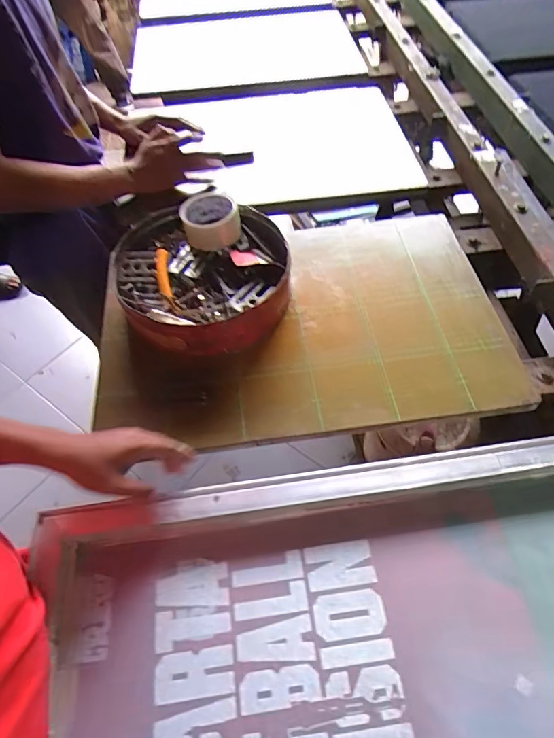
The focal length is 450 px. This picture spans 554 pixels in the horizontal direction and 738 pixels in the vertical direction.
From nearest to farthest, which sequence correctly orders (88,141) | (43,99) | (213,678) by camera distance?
(213,678) < (43,99) < (88,141)

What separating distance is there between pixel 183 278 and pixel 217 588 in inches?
16.90

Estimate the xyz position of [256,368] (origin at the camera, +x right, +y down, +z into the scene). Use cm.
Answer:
(-2.9, 0.0, 64.2)

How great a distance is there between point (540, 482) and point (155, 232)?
660mm

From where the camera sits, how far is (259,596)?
47.9 cm

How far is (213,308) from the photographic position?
0.66m

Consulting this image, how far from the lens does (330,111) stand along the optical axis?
1.17 m

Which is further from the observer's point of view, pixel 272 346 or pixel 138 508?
pixel 272 346

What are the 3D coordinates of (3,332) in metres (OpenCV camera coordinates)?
(-1.098, -0.146, 1.824)

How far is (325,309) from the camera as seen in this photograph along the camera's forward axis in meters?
0.70

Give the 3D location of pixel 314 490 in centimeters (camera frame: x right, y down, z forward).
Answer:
(4.2, 13.9, 51.4)

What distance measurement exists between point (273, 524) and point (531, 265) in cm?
54.7

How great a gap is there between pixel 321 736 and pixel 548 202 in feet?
3.10

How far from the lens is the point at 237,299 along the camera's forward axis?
67.1 centimetres

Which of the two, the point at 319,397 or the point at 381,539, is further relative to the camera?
the point at 319,397

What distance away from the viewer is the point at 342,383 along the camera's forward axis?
2.056 feet

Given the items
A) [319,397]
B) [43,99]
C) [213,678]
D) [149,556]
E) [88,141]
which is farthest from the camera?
[88,141]

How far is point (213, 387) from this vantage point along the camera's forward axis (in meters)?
0.62

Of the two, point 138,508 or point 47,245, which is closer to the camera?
point 138,508

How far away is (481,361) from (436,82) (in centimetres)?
71.6

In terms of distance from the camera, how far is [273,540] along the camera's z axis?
0.51 m

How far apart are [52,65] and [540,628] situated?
101.2cm

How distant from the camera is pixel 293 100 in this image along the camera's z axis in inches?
42.95
